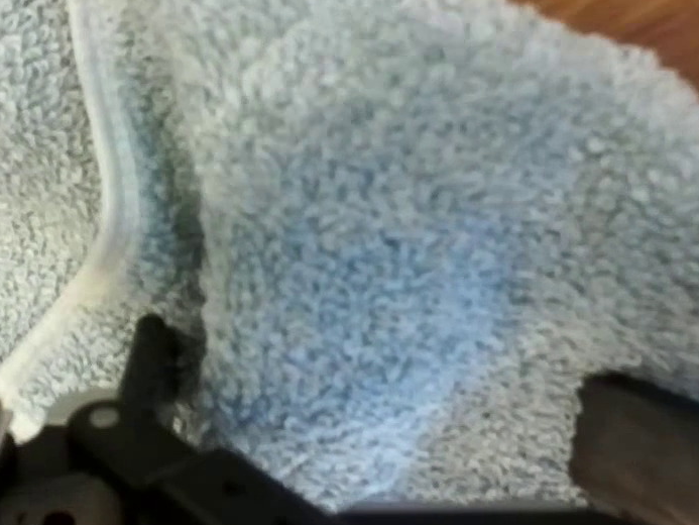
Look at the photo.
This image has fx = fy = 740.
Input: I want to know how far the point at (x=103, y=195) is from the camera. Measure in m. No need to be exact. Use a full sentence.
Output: From the lens, the point at (x=103, y=195) is about 0.15 metres away.
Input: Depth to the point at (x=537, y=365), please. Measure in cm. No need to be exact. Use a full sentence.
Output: From the lens, the point at (x=537, y=365) is about 14 centimetres away.
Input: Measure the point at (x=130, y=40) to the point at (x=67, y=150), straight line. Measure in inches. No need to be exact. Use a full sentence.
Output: The direct distance between the point at (x=130, y=40) and the point at (x=67, y=150) works out to 1 inch.
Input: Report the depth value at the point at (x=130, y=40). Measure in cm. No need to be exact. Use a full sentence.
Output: The z-distance from the camera to the point at (x=130, y=40) is 14 centimetres.
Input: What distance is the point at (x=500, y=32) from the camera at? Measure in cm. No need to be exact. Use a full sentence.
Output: The point at (x=500, y=32) sits 13 centimetres from the camera.
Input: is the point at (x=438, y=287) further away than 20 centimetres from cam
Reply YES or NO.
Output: NO
